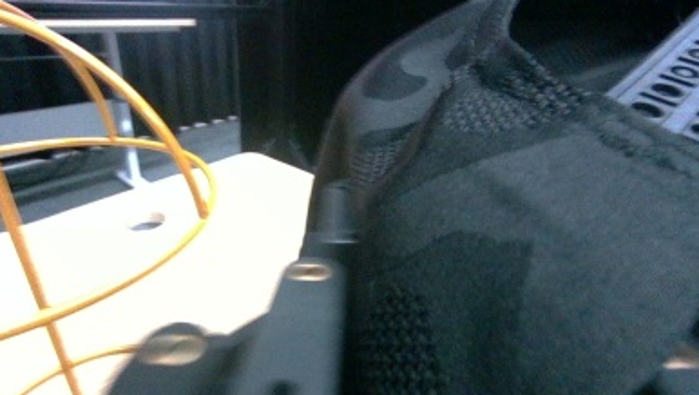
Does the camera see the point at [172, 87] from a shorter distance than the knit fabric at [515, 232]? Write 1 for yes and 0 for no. 0
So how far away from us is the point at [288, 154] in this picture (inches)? 59.8 in
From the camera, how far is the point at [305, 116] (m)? 1.476 m
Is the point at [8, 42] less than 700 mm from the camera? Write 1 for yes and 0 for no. 0
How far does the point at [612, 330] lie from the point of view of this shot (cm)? 5.6 cm
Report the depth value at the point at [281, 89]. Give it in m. 1.424 m
